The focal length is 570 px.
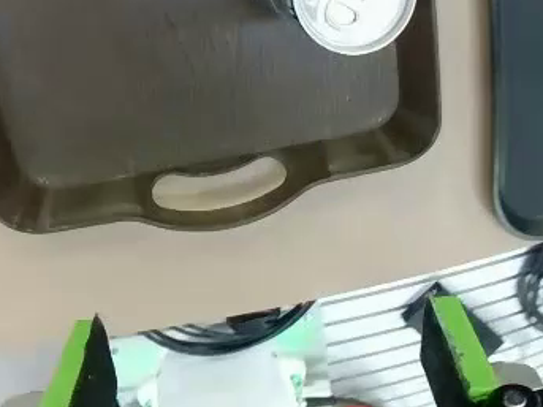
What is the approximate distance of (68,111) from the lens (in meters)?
0.330

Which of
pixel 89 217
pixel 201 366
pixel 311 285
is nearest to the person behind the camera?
pixel 89 217

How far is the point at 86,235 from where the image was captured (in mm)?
374

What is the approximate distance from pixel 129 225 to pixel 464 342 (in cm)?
29.6

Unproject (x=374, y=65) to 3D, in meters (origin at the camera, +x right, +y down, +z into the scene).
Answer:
(0.066, -0.087, 0.351)

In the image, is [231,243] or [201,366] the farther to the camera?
[201,366]

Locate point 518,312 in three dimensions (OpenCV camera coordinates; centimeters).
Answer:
(32.4, 14.6, 69.7)

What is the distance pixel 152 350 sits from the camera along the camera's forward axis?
54.5 cm

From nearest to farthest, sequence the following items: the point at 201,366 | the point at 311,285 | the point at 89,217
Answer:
1. the point at 89,217
2. the point at 311,285
3. the point at 201,366

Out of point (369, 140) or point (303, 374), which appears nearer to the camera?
point (369, 140)

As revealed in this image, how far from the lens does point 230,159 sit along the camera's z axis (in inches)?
14.24

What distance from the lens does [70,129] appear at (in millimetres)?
335

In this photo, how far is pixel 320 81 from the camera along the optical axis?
1.146ft

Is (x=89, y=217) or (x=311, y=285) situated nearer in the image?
(x=89, y=217)

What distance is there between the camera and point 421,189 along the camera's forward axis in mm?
402

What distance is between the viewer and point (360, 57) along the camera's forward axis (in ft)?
1.137

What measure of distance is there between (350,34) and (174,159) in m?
0.169

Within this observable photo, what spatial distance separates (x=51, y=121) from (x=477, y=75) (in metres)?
0.282

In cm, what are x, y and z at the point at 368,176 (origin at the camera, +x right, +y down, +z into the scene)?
(6.7, -1.8, 38.9)

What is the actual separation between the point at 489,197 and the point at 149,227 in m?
0.253

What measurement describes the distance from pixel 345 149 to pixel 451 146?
8.4 centimetres

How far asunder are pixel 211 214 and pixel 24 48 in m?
0.151

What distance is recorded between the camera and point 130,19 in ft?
1.023
